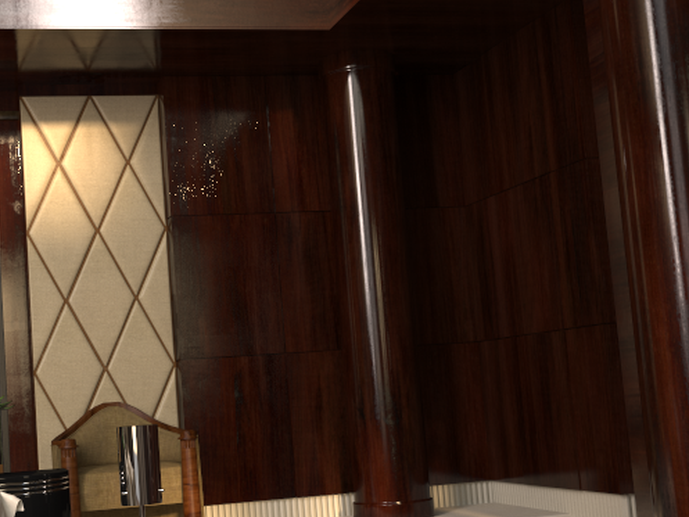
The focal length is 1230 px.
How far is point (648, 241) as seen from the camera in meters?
3.01

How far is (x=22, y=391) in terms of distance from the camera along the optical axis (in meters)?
5.09

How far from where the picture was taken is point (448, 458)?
5.43 meters

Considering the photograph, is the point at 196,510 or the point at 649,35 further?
the point at 196,510

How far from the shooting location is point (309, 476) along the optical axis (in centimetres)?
521

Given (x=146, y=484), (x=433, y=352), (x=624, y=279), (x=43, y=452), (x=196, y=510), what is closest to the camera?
(x=146, y=484)

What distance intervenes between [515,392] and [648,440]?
219 centimetres

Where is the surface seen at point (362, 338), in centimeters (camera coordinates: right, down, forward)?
(7, 33, 502)

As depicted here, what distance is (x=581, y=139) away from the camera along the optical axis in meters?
4.64

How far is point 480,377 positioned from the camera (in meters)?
5.53

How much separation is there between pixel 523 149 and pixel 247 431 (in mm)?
1625

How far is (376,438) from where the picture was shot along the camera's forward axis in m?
4.97

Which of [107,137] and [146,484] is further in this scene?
[107,137]

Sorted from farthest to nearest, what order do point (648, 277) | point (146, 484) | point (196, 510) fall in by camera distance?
point (196, 510), point (648, 277), point (146, 484)

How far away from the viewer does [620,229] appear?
3.83m

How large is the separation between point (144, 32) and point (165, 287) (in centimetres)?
116

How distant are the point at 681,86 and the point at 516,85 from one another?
2129mm

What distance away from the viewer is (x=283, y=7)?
475 centimetres

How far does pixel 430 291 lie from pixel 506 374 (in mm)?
505

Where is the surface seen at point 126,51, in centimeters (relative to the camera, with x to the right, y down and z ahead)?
(-86, -82, 483)

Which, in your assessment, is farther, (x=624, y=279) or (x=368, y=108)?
(x=368, y=108)

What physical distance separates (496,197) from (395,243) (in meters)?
0.53

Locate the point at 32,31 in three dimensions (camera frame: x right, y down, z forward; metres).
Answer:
(-1.15, -0.84, 4.45)
